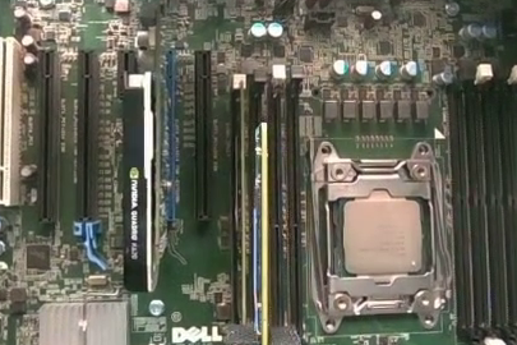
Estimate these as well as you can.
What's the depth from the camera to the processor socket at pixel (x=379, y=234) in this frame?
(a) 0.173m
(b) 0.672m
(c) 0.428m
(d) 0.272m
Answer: (d)
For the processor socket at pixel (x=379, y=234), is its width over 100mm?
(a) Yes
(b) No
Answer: (b)
